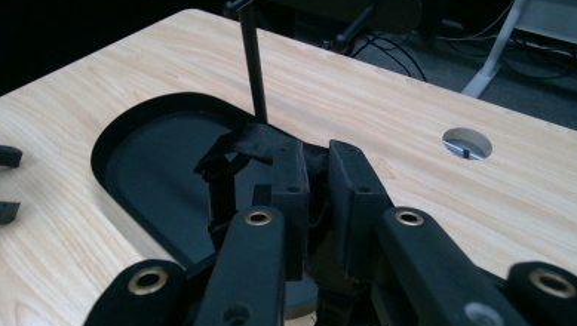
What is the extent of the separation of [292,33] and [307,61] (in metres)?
1.151

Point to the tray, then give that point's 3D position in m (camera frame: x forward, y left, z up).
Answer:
[146, 163], at (0.345, 0.153, -0.001)

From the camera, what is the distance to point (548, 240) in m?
0.267

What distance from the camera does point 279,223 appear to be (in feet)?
0.231

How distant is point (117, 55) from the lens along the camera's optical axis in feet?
1.675

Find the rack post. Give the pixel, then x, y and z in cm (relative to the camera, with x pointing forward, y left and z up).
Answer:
[252,61], at (26.1, 2.9, 8.3)

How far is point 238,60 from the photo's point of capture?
48.2 centimetres

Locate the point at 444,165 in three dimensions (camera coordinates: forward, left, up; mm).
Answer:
(327, -158, -2)

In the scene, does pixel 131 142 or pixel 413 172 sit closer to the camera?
pixel 413 172

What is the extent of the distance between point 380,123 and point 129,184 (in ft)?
0.918

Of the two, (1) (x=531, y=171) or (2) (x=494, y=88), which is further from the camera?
(2) (x=494, y=88)

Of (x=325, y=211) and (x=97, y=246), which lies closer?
(x=325, y=211)

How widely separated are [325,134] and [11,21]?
32.84 inches

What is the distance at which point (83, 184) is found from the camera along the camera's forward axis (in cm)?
33.3

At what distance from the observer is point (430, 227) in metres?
0.068

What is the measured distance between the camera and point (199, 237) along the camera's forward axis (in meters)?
0.283

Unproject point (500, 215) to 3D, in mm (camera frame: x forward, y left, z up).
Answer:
(285, -188, -47)

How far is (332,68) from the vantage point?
0.454 m

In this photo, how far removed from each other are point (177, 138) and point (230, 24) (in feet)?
0.961
